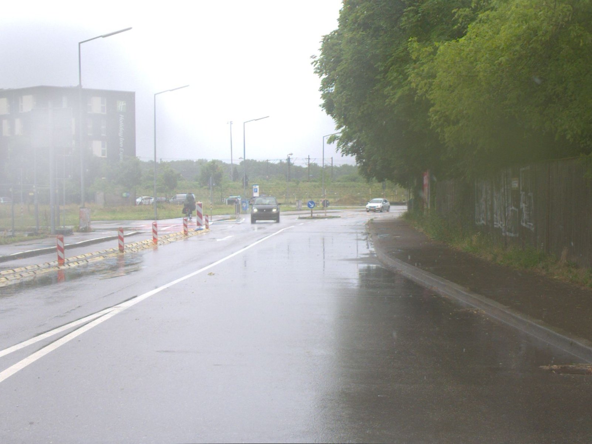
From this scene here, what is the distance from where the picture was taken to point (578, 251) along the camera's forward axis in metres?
23.0

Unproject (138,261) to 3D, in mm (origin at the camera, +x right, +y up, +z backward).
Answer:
(-4469, -1108, -35976)

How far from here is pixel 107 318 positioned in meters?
15.5

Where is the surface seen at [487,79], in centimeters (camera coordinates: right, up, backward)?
(244, 180, -1618)

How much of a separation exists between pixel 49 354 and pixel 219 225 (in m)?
42.9

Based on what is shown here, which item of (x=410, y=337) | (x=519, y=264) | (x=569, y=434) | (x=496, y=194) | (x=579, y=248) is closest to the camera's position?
(x=569, y=434)

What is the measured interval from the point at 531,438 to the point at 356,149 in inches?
2439

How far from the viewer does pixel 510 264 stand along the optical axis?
25.3 metres

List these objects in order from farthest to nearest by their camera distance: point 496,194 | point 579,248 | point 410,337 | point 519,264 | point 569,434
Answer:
point 410,337 > point 496,194 > point 519,264 > point 579,248 > point 569,434

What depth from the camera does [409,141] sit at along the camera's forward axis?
35.0 metres

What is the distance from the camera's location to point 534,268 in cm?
2370

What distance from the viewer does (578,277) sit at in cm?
2114

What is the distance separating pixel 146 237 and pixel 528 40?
2942 cm

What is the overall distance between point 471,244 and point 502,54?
1776 centimetres

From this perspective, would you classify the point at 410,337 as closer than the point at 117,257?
No

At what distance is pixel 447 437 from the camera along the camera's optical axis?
816 cm

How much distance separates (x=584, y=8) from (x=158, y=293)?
7751 mm

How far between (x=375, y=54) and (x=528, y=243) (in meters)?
5.28

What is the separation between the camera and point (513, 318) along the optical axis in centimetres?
1618

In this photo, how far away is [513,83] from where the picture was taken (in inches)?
620

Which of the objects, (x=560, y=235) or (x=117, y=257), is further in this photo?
(x=117, y=257)

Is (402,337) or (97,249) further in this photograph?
(402,337)

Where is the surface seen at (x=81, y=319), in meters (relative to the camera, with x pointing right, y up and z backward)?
(-2.65, -1.19, -15.61)
